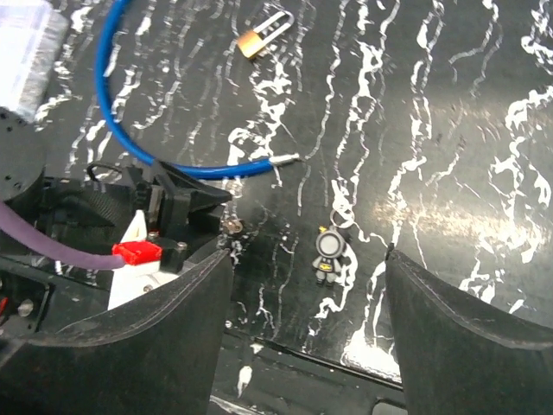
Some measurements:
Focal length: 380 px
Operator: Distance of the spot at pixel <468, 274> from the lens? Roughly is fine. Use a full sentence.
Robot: In this image, the depth of the spot at pixel <468, 274> is roughly 0.32 m.
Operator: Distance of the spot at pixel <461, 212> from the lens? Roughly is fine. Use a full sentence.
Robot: The distance between the lens and the spot at pixel <461, 212> is 0.33 m.
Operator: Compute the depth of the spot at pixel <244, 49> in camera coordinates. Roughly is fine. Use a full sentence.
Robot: Seen from the camera, the spot at pixel <244, 49> lies at a depth of 0.44 m.
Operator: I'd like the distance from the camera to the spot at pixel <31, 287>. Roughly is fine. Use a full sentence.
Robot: Seen from the camera, the spot at pixel <31, 287> lies at a depth of 0.49 m.
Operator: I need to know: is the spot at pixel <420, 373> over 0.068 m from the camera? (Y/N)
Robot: Y.
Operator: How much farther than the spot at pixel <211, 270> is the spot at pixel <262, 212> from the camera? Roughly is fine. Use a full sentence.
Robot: Along the optical axis, the spot at pixel <262, 212> is offset behind the spot at pixel <211, 270> by 0.28 m.
